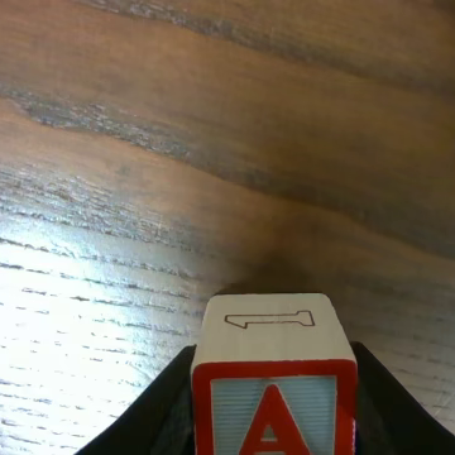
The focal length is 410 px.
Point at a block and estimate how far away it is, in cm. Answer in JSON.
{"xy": [273, 370], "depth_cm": 7.3}
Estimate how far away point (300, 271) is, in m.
0.10
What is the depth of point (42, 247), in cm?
9.4
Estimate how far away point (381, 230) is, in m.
0.10
